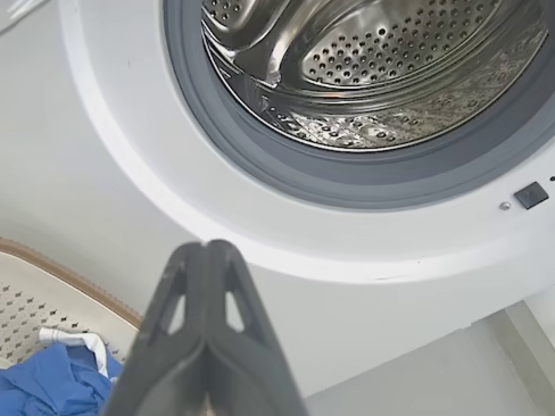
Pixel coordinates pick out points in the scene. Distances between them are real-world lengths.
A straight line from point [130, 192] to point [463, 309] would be 35.7 centimeters long.
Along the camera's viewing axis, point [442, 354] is 138.6 centimeters out.
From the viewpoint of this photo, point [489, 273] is 55.2 centimeters away.
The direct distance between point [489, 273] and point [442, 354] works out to 90.6 centimeters.
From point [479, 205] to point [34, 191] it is 42.3 centimeters.
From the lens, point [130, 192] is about 52.0 centimeters away.
